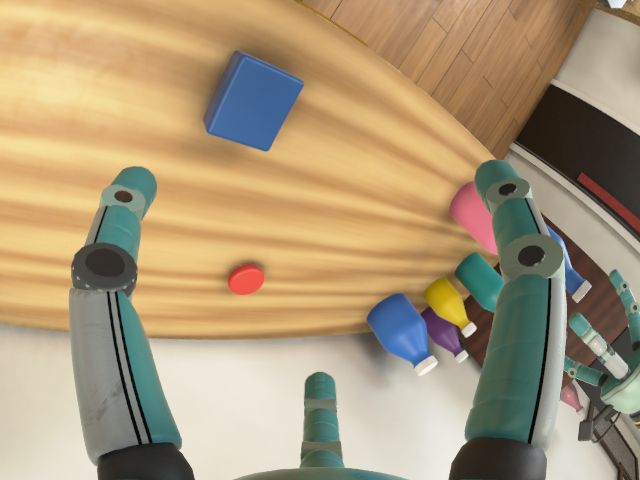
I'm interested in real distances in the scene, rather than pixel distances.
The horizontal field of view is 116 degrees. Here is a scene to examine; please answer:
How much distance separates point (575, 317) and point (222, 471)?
0.439 metres

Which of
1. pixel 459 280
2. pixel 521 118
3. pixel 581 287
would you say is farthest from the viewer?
pixel 521 118

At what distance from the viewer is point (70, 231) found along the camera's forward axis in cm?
25.3

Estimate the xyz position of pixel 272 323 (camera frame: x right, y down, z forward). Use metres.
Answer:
(-0.078, 0.138, 0.507)

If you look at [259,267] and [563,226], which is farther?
[563,226]

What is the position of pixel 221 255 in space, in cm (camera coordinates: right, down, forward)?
(-11.8, 1.9, 36.7)

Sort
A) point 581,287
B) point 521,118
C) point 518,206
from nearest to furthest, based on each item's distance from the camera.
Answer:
point 518,206 → point 581,287 → point 521,118

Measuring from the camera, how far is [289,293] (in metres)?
0.473

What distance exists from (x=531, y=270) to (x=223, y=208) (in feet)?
1.006

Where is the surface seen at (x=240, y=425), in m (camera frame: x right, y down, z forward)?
(-0.108, 0.253, 0.372)

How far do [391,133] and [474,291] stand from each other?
461mm

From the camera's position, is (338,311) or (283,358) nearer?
(283,358)

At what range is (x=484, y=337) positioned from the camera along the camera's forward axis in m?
0.808

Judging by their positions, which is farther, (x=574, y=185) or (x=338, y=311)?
(x=574, y=185)

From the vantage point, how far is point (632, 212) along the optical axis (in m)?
1.274

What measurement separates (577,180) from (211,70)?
227.3 centimetres

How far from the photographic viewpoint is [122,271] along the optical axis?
0.067m

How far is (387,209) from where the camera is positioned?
443mm

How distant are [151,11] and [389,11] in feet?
4.120

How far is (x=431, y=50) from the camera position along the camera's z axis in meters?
1.266

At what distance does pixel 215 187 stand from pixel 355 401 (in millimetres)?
429

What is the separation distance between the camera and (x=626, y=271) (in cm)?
131.1

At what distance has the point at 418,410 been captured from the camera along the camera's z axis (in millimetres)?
558
